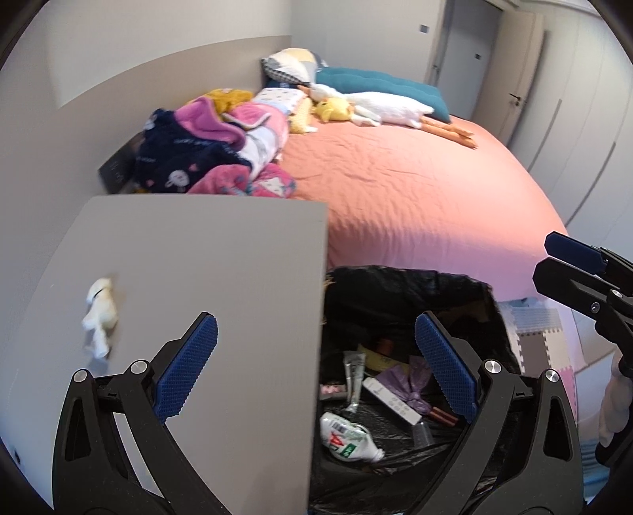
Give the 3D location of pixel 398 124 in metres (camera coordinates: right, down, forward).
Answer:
(0.495, -0.774, 1.276)

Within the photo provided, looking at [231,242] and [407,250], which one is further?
[407,250]

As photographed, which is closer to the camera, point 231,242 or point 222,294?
point 222,294

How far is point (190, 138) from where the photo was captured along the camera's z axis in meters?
0.42

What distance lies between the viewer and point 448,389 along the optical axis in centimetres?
7.2

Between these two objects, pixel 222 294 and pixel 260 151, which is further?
pixel 260 151

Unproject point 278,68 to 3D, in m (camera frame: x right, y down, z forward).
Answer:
(-0.258, -1.216, 1.262)

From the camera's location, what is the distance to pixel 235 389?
0.19 meters

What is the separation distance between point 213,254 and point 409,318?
39.0 cm

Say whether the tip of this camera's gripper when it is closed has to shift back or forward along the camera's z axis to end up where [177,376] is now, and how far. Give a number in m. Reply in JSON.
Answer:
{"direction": "back", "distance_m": 0.063}

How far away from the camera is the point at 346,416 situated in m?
0.40

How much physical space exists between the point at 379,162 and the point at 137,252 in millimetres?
956

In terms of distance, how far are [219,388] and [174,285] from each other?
130mm

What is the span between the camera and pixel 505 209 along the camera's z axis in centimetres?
86.4

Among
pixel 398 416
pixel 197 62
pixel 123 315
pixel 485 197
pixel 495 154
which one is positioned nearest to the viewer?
pixel 123 315

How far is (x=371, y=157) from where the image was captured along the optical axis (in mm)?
988

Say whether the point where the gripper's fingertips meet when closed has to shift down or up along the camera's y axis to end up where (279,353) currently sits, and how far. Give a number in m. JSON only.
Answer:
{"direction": "down", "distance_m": 0.059}

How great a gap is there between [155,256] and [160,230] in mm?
46

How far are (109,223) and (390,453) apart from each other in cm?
67.5

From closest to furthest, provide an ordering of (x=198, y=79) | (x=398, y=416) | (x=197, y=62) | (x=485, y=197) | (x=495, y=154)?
(x=398, y=416), (x=197, y=62), (x=198, y=79), (x=485, y=197), (x=495, y=154)

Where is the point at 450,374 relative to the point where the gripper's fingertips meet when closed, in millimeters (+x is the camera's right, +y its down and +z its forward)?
(50, 11, -58)

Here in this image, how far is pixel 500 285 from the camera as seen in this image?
919mm

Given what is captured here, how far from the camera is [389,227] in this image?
0.77m

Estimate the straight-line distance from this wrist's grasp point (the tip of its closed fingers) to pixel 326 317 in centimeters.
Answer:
33.8

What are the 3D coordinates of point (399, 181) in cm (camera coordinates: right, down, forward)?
(32.6, -28.0, 90.2)

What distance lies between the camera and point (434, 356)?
0.284 feet

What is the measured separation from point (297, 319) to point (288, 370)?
0.174 feet
